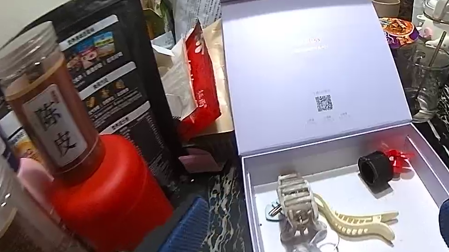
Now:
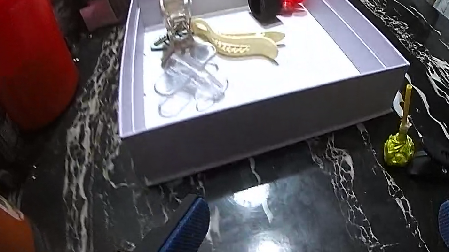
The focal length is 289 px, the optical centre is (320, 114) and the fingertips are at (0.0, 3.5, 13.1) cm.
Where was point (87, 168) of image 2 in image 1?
out of view
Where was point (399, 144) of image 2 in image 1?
out of view
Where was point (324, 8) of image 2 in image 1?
[432, 176]
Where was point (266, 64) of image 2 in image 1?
[383, 245]
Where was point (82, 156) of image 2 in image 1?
out of view
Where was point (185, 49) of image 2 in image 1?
[307, 235]
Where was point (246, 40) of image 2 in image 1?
[365, 225]
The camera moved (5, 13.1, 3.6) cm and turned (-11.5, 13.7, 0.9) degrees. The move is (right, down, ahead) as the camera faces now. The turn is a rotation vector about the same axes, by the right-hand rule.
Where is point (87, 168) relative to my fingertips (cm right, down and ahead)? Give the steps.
Match in image 1: out of view, so can't triangulate
Depth ≈ 17.9 cm
Right of the camera ≈ -19.5 cm
Down from the camera ≈ 4.5 cm
From the fingertips = (right, down, depth) - fingertips = (-19.5, 4.5, 17.9) - (0.0, 3.5, 13.1) = (-19.5, 1.0, 4.8) cm
Is that point where the fingertips would close? no
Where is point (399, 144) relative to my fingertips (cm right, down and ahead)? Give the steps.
Match in image 1: out of view, so can't triangulate
Depth ≈ 21.3 cm
Right of the camera = (x - centre x) × depth / focal length = (399 - 320) × 21.3 / 289 = 5.8 cm
Down from the camera = (y - centre y) × depth / focal length = (144 - 114) × 21.3 / 289 = 2.2 cm
From the fingertips = (right, down, depth) - fingertips = (5.8, 2.2, 21.3) - (0.0, 3.5, 13.1) = (5.8, -1.3, 8.2) cm
Is that point where the fingertips would close? no
